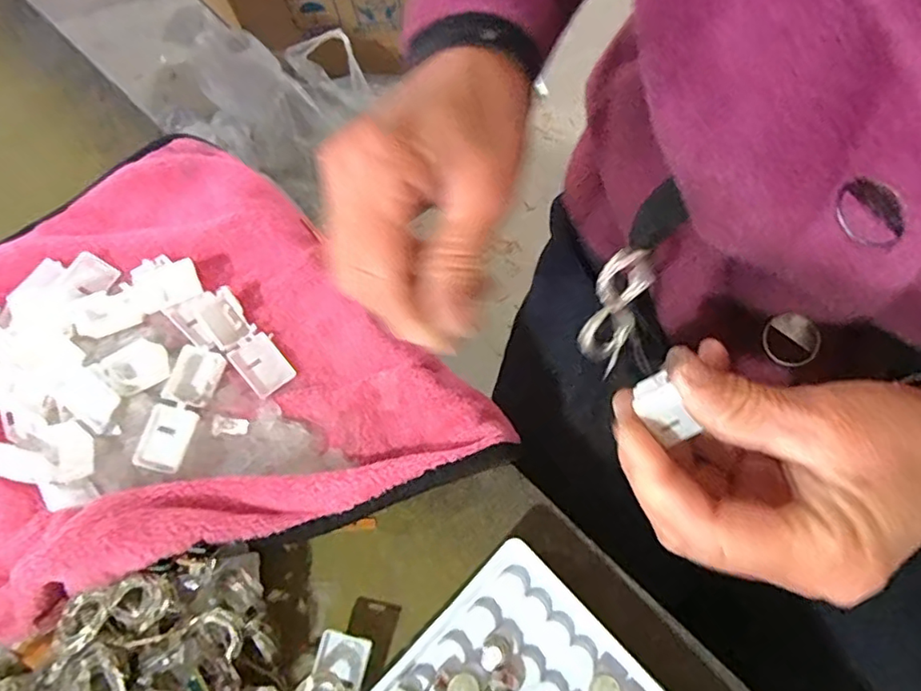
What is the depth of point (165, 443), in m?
0.253
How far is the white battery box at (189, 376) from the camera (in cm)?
26.8
